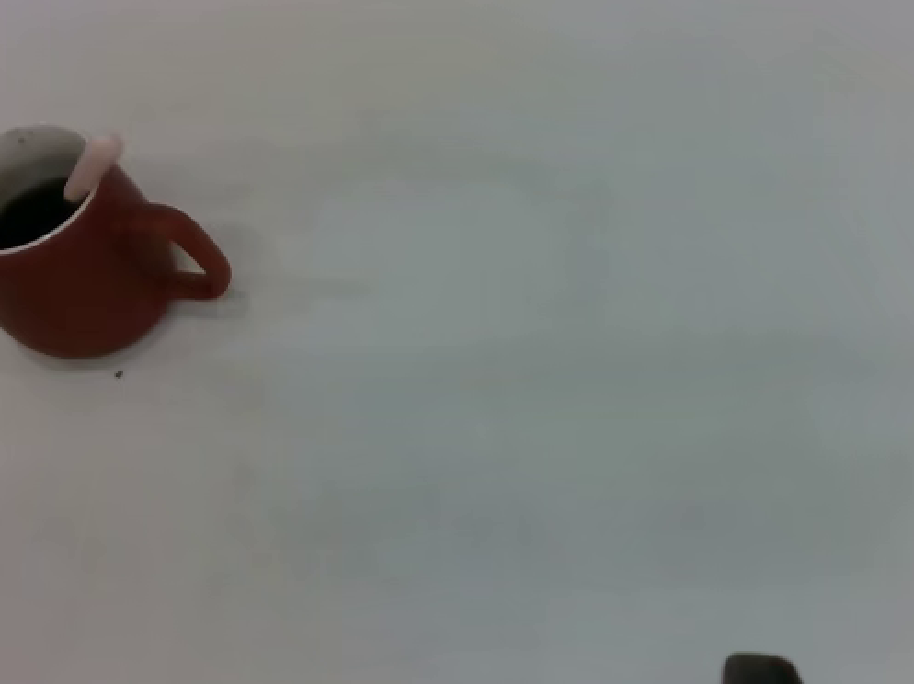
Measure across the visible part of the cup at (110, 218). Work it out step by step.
Actual size ≈ 11.0 cm
Edges: (110, 138), (110, 353)
Size in pixels = 353 - 138 = 215 px
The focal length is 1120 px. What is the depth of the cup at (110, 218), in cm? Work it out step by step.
Distance = focal length × actual size / size in pixels = 1120 × 11.0 / 215 = 57.3 cm
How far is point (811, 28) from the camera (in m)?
0.662
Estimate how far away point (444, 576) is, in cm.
50.6
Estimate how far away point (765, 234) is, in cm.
59.1
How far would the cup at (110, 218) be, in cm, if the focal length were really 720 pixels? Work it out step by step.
Distance = focal length × actual size / size in pixels = 720 × 11.0 / 215 = 36.8 cm
